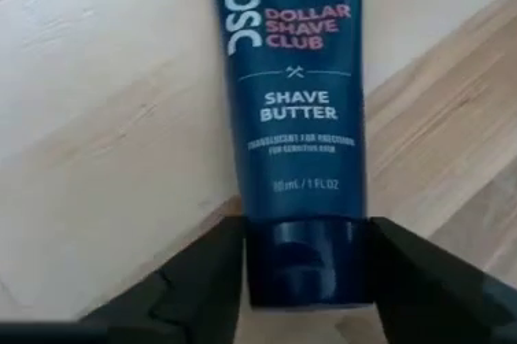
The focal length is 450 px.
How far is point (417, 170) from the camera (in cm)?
13.7
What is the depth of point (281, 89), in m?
0.11
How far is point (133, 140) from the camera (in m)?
0.13
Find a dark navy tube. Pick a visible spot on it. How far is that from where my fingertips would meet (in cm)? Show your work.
Where the fingertips would meet: pixel (306, 235), depth ≈ 10.9 cm
Dark navy tube: pixel (288, 3), depth ≈ 12.2 cm
Forward = object depth - fingertip depth = 12.2 - 10.9 = 1.3 cm
Right of the fingertips ≈ -0.4 cm
Down from the fingertips ≈ -6.1 cm
Straight-line distance = √(forward² + right² + down²) = √(1.3² + (-0.4)² + (-6.1)²) = 6.2 cm
